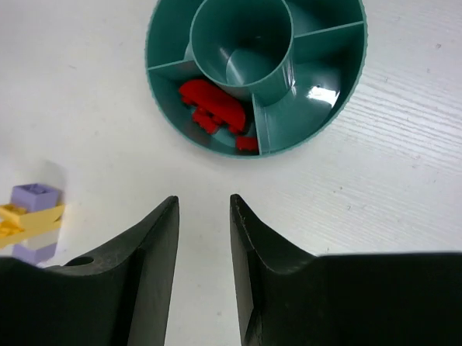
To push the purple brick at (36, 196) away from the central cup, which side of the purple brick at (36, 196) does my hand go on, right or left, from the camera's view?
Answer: right
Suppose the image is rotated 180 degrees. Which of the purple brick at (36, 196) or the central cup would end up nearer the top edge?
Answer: the purple brick
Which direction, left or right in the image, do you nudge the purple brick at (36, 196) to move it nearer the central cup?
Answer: right
